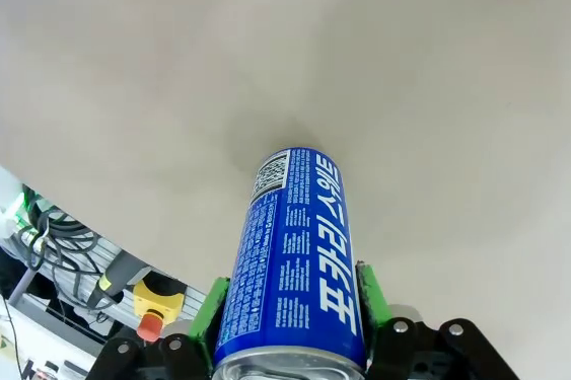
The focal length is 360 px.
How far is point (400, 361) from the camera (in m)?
0.086
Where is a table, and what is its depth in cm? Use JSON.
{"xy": [434, 92], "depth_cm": 18.0}
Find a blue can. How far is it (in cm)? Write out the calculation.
Position in the image: (291, 245)
Endpoints: (230, 280), (356, 280)
Size in the image = 356 − 230 = 126 px
True size ≈ 4.4 cm
Depth = focal length × true size / size in the image = 360 × 4.4 / 126 = 12.6 cm
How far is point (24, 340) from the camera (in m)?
0.694
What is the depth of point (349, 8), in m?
0.158
